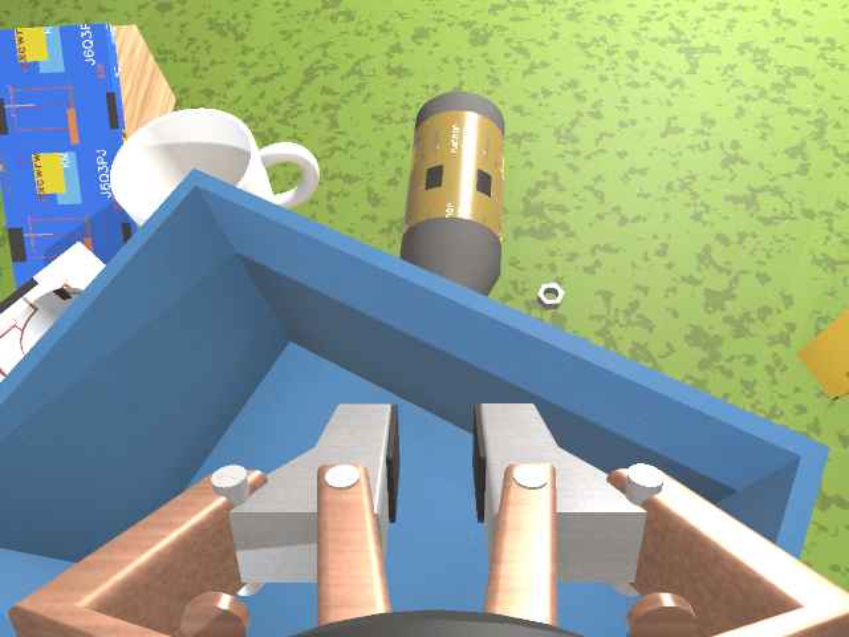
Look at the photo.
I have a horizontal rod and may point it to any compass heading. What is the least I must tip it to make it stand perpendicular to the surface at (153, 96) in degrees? 0°
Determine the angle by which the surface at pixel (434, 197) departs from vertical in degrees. 71°
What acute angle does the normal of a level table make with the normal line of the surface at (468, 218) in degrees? 21°
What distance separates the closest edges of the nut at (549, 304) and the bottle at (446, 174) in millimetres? 25 mm
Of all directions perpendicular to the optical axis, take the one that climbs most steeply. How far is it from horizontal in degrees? 28°
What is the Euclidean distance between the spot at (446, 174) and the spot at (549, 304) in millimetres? 90 mm
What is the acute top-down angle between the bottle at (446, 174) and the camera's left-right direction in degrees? 85°
